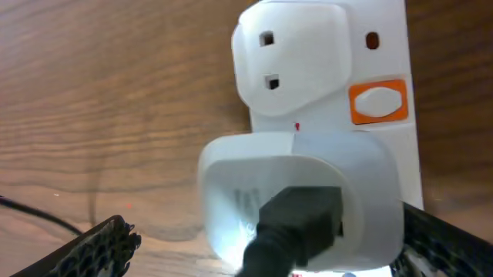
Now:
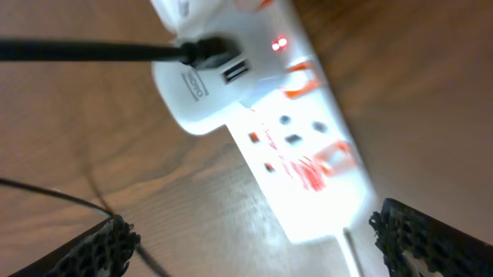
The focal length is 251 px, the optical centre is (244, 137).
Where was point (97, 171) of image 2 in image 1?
[101, 198]
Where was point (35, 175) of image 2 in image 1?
[43, 169]
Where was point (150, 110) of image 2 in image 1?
[182, 164]
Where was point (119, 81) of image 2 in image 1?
[162, 117]
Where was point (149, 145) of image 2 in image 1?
[166, 200]
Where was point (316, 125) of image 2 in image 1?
out of view
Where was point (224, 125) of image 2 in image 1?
hidden
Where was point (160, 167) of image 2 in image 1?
[168, 229]
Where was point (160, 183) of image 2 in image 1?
[160, 246]
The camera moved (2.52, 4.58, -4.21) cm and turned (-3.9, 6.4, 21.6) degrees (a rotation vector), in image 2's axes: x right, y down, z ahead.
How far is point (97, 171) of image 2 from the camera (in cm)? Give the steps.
Same point in image 1: (101, 198)
Lens distortion: small
Corrected for the turn = (101, 198) rotated by (3.9, -6.4, -21.6) degrees = (97, 239)
Parallax in y = 239 − 171 = 68 px
Pixels from centre = 239 − 137 = 102 px
Depth = (focal length × move down − pixels from centre × move ahead) / parallax = (251 × 4.58 − 102 × (-4.21)) / 68 = (1149.58 − (-429.42)) / 68 = 1579 / 68 = 23.2 cm
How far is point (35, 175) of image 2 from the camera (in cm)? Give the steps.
Same point in image 1: (43, 169)
Lens distortion: small
Corrected for the turn = (43, 169) rotated by (3.9, -6.4, -21.6) degrees = (23, 237)
Parallax in y = 237 − 175 = 62 px
Pixels from centre = 237 − 137 = 100 px
Depth = (focal length × move down − pixels from centre × move ahead) / parallax = (251 × 4.58 − 100 × (-4.21)) / 62 = (1149.58 − (-421)) / 62 = 1570.58 / 62 = 25.3 cm
